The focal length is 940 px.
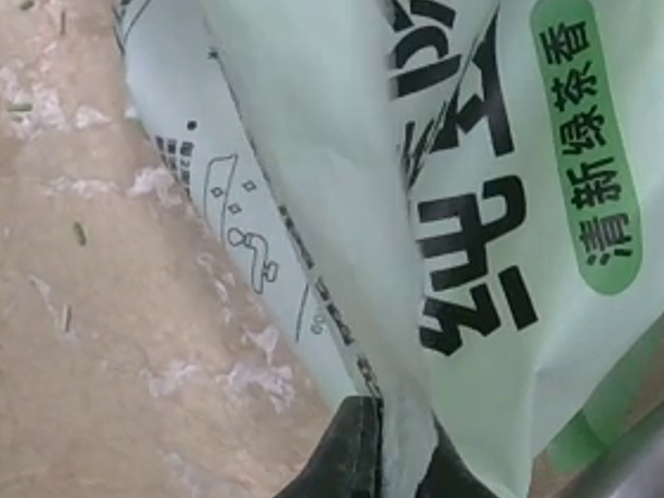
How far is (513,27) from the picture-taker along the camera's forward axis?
0.152 metres

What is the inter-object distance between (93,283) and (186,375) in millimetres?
38

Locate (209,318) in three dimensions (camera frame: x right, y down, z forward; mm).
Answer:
(-34, 20, 263)

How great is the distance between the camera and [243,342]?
26.1 cm

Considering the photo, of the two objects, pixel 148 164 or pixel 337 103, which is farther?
pixel 148 164

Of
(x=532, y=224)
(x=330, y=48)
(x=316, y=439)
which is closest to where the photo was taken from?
(x=330, y=48)

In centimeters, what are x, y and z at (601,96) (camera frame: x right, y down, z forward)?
(4.6, -2.6, 15.7)

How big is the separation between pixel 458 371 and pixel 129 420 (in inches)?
5.85

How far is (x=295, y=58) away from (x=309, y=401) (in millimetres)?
164

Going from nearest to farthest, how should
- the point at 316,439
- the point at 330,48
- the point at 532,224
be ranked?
the point at 330,48, the point at 532,224, the point at 316,439

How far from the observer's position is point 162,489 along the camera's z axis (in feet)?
0.868

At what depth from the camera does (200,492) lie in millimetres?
262

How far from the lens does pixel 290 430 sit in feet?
0.844

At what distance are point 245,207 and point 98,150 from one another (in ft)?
0.384

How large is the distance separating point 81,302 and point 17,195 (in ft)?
0.120

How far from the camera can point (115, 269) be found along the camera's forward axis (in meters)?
0.270

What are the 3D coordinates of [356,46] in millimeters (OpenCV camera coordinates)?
(3, -22, 104)

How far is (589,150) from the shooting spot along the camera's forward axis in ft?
0.516

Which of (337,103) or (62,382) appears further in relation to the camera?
(62,382)

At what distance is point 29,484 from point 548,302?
18.3cm

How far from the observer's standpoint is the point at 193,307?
10.41 inches

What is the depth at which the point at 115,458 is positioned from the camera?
26.8 cm
